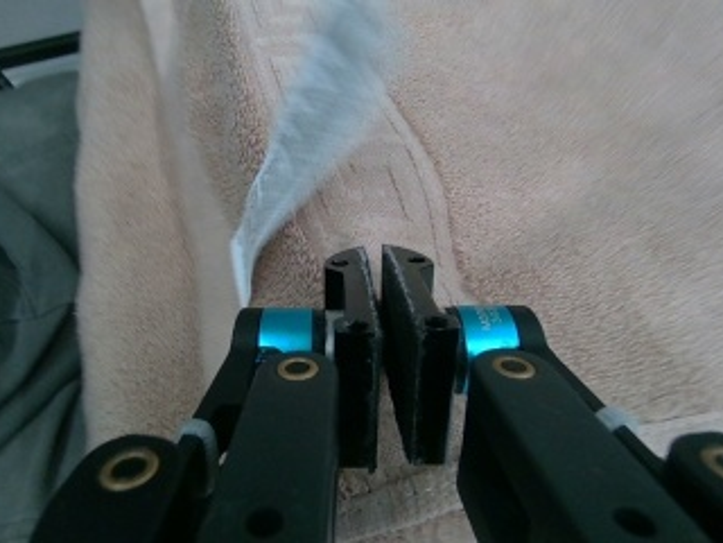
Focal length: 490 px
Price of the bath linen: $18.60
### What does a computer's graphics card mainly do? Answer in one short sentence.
It processes and renders the images shown on the screen.

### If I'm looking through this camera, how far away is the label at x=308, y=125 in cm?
18.4

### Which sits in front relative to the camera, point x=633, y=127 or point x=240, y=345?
point x=240, y=345

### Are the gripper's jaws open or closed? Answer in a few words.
Nearly closed.

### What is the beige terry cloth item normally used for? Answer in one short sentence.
It is normally used for drying the body or hands.

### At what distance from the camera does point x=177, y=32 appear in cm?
20.8

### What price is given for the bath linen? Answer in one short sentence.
The price given is $18.60.

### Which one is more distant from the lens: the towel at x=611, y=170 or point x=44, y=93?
point x=44, y=93

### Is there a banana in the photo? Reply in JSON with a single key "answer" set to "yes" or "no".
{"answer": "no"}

